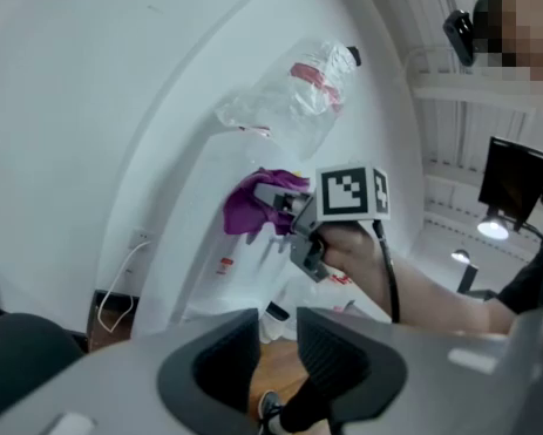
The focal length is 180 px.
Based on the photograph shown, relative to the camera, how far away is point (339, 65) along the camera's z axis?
40.0 cm

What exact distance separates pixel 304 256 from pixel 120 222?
67.0cm

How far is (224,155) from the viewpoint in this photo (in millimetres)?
365

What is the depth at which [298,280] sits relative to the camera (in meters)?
1.13

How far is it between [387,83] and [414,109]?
0.88 m

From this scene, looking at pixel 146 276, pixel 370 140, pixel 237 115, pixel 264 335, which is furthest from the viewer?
pixel 370 140

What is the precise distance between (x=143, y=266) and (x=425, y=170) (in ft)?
12.69

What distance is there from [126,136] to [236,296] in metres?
0.63

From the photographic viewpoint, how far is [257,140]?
1.002 feet

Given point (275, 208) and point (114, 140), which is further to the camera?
point (114, 140)

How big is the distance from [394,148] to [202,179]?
2.02 metres

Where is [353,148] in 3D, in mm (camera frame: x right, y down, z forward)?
(609, -515, 1205)

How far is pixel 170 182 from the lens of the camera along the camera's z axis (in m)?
0.60

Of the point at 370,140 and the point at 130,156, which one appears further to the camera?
the point at 370,140

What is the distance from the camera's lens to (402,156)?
179.8 centimetres

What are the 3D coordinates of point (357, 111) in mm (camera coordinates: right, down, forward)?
(629, -775, 1121)

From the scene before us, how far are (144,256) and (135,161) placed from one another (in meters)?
0.38

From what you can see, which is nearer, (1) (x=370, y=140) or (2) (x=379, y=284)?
(2) (x=379, y=284)

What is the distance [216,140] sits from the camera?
1.432 ft

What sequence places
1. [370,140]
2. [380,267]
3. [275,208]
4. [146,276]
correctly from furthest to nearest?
[370,140], [146,276], [275,208], [380,267]

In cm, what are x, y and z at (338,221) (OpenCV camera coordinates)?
(7.6, 0.4, 19.4)

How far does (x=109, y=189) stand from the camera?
1.574 feet

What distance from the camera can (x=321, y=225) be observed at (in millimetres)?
216
